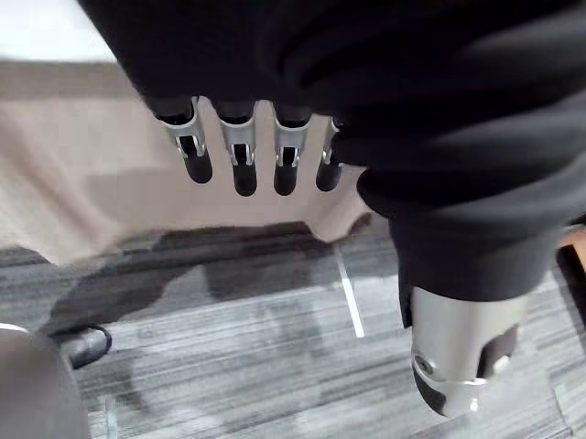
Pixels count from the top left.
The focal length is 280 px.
For this image, determine the depth of the thin white strip near column 350, row 295. I need it in meters. Round it.
0.60
Check if the grey striped floor near column 228, row 337 is closer to camera than the surface at column 148, row 69.
nope
Checking: how far is the surface at column 72, row 345 from my camera right now, in meters? Round it.
0.44
Please tell me the depth of the surface at column 309, row 101 as seen from the camera. I need it in meters. Round it.
0.07
which one closer to camera, the surface at column 472, row 281 or the surface at column 212, row 276?
surface at column 472, row 281
What's the range from the camera to the surface at column 546, row 317, in meters? Round it.
0.71
